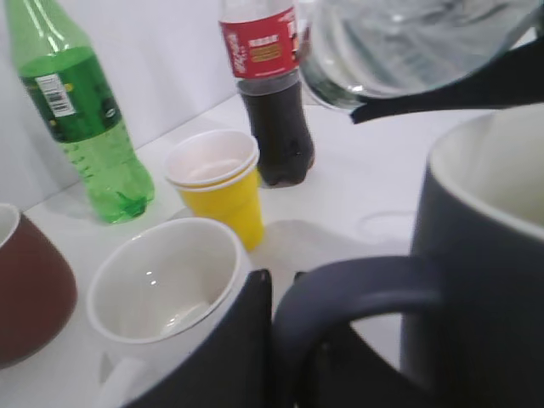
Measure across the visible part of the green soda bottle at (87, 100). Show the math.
True size ≈ 5.9 cm
Opposite edges: (44, 121), (111, 90)
Apparent size = sqrt((111 - 44)^2 + (121 - 90)^2) = 74 px
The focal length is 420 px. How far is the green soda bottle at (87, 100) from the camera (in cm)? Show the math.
Depth = focal length * true size / apparent size = 420 * 5.9 / 74 = 33.5 cm
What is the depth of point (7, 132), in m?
0.43
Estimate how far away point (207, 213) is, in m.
0.31
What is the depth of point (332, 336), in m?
0.08
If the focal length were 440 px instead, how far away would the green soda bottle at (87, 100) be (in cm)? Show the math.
Depth = focal length * true size / apparent size = 440 * 5.9 / 74 = 35.1 cm
